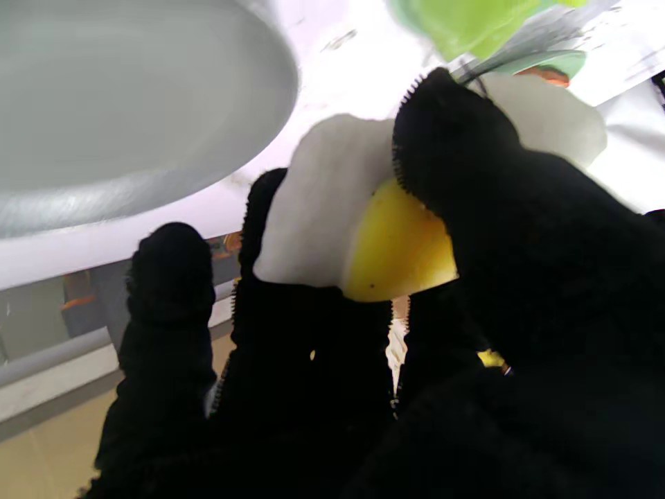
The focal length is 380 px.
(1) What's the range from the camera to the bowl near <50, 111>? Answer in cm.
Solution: 13.3 centimeters.
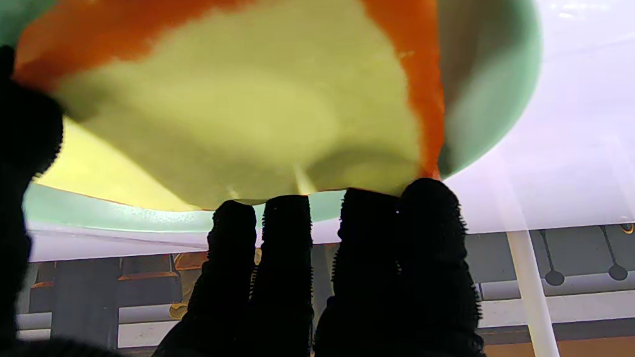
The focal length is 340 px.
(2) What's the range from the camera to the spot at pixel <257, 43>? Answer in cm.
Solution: 6.2 centimeters.
